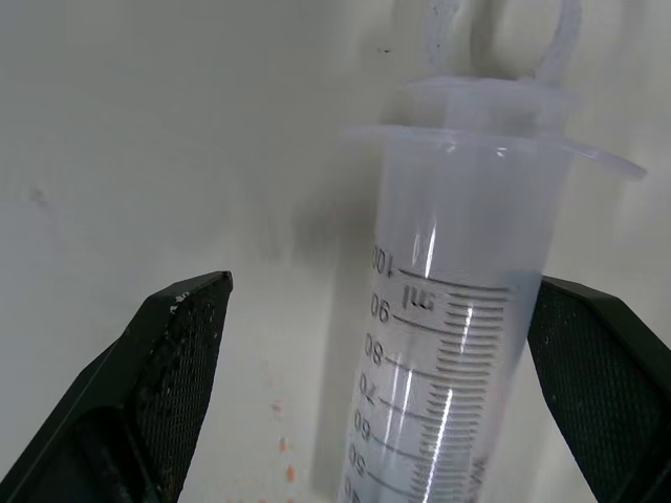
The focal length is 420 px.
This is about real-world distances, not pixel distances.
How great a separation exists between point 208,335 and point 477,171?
0.06 m

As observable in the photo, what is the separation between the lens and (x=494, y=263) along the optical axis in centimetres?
8.0

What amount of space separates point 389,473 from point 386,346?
32 mm

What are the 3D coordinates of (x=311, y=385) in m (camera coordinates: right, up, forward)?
(-0.007, -0.041, 0.132)

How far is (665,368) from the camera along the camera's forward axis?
61mm

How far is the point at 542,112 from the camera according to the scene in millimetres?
85

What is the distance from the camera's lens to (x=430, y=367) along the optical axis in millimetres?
85

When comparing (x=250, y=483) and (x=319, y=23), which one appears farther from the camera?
(x=250, y=483)

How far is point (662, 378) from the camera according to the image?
2.32 inches

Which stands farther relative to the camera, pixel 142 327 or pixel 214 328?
pixel 214 328

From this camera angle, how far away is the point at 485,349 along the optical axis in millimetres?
83

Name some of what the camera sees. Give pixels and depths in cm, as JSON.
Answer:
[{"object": "syringe", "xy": [460, 314], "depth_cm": 8.2}]

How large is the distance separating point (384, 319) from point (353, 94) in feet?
0.19

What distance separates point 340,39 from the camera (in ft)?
0.34

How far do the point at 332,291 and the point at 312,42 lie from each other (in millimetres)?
68

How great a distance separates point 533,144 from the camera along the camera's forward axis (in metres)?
0.07

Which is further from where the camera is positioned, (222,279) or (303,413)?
(303,413)

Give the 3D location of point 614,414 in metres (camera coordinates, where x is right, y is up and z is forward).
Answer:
(0.046, -0.026, 0.066)
